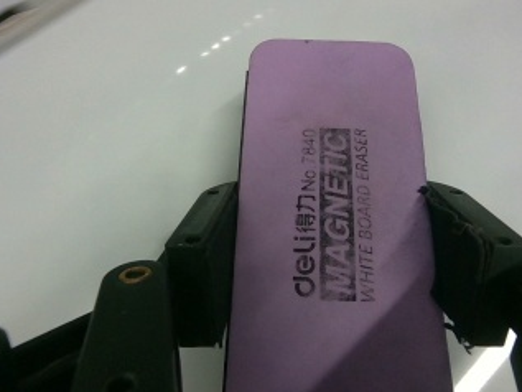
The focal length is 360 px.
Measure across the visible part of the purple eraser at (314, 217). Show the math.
True span ≈ 4.5 cm
Edges: (239, 217), (427, 217)
Apparent span = 427 − 239 = 188 px
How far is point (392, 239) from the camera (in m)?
0.084
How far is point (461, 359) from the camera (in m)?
0.106
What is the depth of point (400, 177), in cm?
8.9
